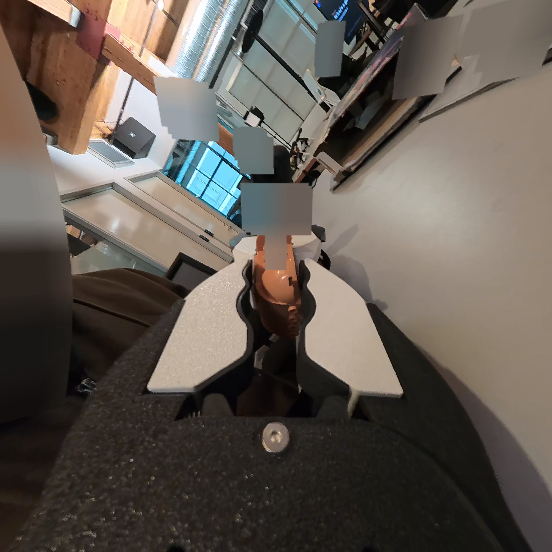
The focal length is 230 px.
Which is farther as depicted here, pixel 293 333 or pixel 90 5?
pixel 90 5

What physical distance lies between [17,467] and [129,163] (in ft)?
14.089

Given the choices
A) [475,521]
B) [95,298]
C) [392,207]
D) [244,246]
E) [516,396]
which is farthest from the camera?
[95,298]

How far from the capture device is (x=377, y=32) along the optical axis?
2.076 meters

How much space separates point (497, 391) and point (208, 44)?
566.8 centimetres

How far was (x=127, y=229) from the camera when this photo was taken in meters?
2.572

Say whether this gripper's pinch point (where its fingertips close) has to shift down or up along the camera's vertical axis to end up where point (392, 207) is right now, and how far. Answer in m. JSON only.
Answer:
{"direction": "up", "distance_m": 0.076}

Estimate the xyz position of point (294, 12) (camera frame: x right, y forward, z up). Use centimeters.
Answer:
(36.9, 461.3, 524.8)

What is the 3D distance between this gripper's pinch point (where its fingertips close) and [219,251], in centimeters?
333.7

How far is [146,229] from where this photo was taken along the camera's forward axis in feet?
9.116

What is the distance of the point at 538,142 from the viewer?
17.1cm

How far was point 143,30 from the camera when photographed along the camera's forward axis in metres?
3.362

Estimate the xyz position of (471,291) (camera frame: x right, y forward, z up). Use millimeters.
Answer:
(129, 153, -11)

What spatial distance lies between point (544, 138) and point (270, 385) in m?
0.318

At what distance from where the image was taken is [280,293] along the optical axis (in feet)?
0.390

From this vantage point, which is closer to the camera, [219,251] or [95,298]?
[95,298]

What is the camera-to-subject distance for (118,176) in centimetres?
306.3

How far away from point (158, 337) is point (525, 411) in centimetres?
15.9

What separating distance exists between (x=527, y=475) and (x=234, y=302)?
0.139 meters

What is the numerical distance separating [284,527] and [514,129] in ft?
0.996

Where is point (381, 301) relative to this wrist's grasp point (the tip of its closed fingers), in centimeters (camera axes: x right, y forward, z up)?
(9.8, 7.0, -3.2)

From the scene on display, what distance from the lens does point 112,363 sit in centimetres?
24.4

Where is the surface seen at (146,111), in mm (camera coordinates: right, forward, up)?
(-2062, 3687, 2620)

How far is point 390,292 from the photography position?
21.1 cm

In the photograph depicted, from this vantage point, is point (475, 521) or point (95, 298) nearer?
point (475, 521)

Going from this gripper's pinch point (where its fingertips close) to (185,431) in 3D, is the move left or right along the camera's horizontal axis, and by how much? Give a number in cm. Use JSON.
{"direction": "left", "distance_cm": 1.9}

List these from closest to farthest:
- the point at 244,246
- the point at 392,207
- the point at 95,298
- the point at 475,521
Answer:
1. the point at 475,521
2. the point at 244,246
3. the point at 392,207
4. the point at 95,298
